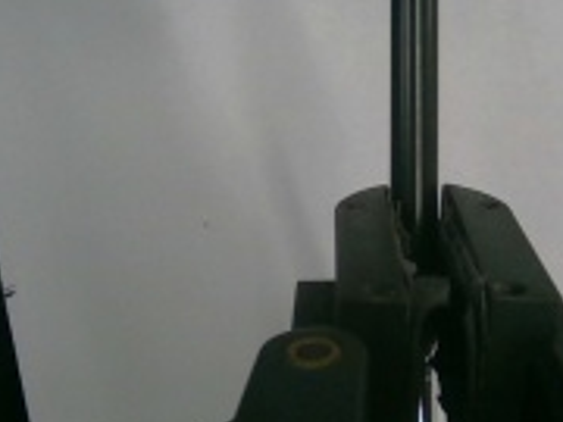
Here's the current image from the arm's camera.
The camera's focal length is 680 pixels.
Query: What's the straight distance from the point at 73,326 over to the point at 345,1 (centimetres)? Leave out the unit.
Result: 12.8
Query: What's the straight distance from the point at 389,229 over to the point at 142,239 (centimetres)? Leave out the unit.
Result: 13.1
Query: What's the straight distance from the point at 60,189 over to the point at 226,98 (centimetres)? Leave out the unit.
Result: 5.7
